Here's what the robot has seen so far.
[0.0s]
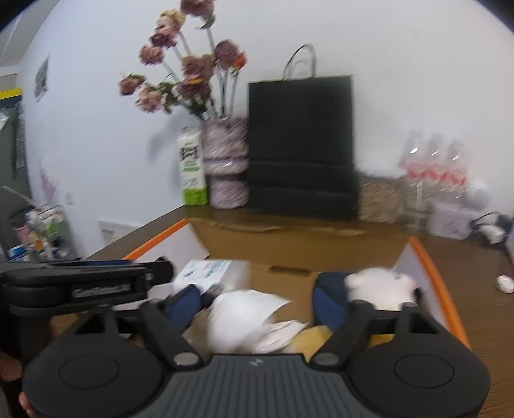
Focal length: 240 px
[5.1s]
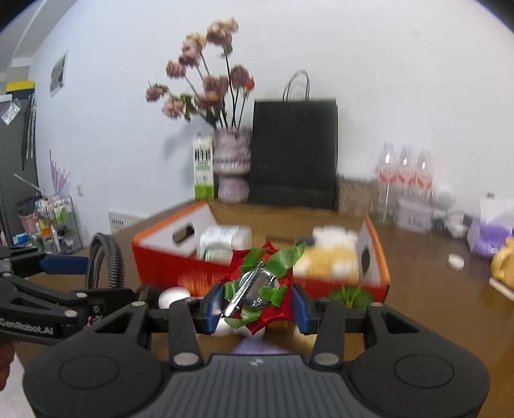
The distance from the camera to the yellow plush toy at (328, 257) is 25.9 centimetres.
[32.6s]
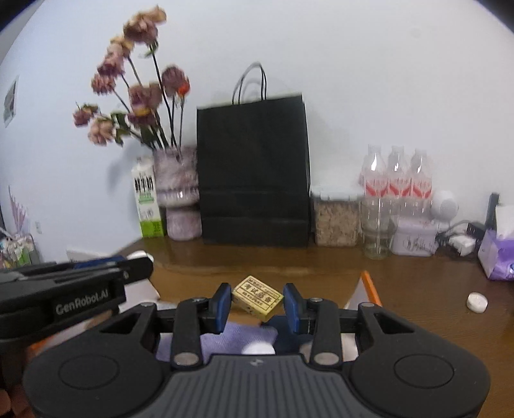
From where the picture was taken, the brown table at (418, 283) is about 34.0 centimetres away.
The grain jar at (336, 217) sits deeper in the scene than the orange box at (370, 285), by 25.0 centimetres.
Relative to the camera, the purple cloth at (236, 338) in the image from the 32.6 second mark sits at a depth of 22.2 centimetres.
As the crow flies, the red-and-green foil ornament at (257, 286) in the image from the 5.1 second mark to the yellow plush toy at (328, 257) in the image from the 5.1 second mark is 14.1 centimetres.
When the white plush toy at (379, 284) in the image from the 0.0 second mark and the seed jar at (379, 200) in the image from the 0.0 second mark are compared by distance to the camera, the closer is the white plush toy.
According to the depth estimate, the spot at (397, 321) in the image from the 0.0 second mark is 7.3 centimetres from the camera.
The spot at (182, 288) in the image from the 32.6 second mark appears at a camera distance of 32.8 centimetres.
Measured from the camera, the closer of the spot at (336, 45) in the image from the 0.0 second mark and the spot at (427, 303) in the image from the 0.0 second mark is the spot at (427, 303) in the image from the 0.0 second mark.
